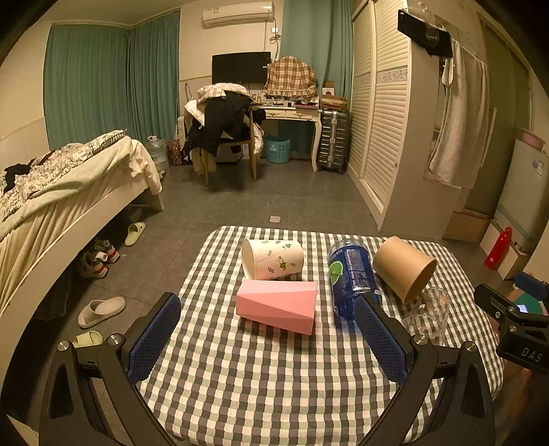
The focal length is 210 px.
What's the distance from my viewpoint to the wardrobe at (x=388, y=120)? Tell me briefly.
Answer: 119.2cm.
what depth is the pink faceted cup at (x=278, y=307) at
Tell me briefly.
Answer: Roughly 22.7cm from the viewpoint.
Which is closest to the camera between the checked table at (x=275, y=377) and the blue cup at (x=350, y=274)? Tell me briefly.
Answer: The checked table, I think.
